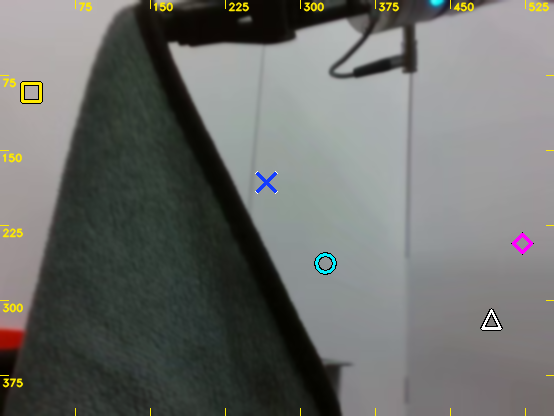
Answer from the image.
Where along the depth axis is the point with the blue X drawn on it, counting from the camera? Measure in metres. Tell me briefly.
0.68 meters from the camera.
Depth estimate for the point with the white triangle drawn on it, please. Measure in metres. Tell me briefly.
0.83 meters or so.
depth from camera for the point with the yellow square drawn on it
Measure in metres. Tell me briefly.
Looks like 0.48 meters.
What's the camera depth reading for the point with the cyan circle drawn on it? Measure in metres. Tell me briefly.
I'd say 0.76 meters.
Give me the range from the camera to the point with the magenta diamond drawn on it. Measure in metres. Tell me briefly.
Approximately 0.84 meters.
